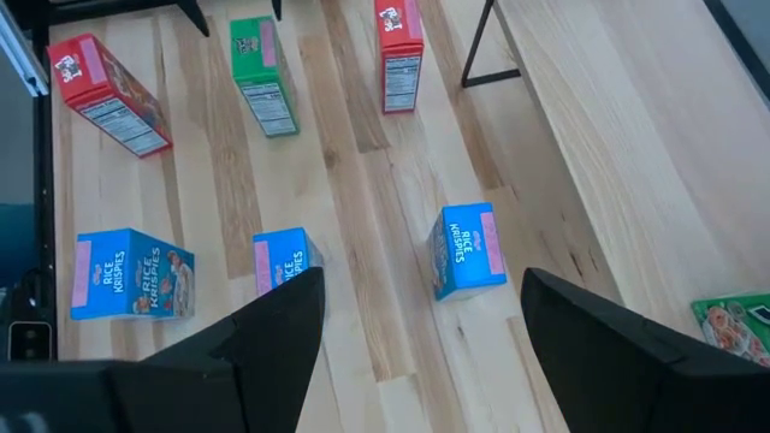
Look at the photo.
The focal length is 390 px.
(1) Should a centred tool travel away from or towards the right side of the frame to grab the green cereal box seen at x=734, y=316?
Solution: towards
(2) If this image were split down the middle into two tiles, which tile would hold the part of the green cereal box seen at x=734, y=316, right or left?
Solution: right
